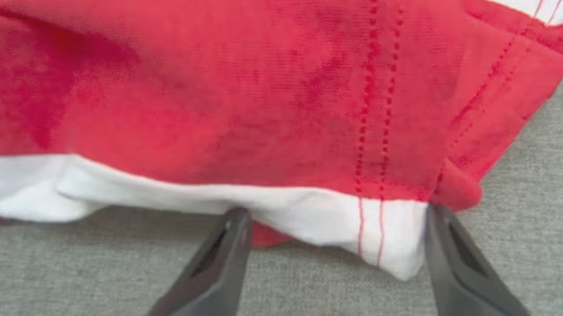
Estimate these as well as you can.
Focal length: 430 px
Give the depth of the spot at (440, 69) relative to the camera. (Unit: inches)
3.6 inches.

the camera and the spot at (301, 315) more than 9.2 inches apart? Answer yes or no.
No.

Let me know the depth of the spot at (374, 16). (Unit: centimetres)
9.0 centimetres.

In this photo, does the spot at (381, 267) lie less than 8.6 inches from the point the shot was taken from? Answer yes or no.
Yes.

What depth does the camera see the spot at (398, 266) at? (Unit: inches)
4.1 inches.

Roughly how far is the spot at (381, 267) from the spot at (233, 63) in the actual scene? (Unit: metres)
0.062 metres.

